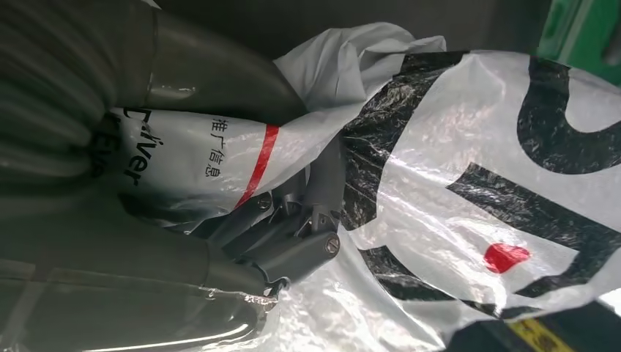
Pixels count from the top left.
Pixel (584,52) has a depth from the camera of 29.7 centimetres.
